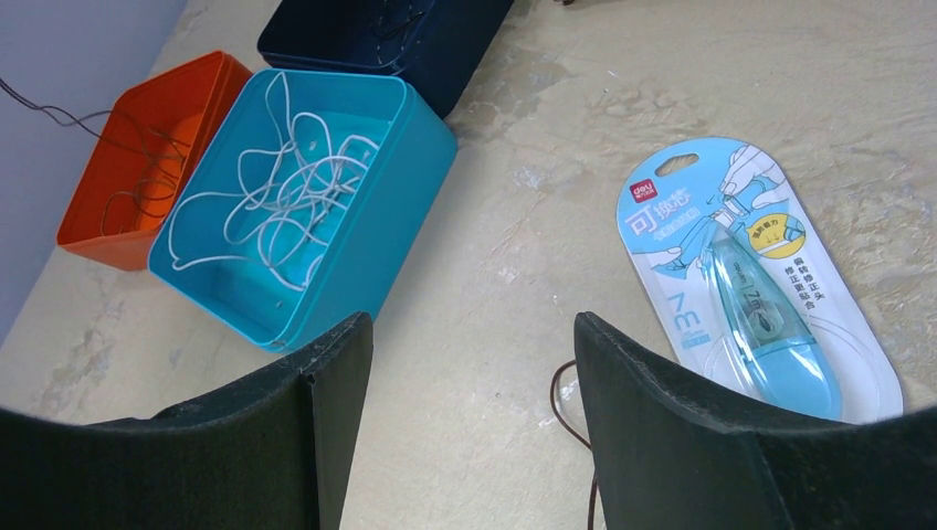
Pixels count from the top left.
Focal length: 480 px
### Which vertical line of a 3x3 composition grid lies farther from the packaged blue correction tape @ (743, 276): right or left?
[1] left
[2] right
1

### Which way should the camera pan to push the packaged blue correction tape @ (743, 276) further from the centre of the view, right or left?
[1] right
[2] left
2

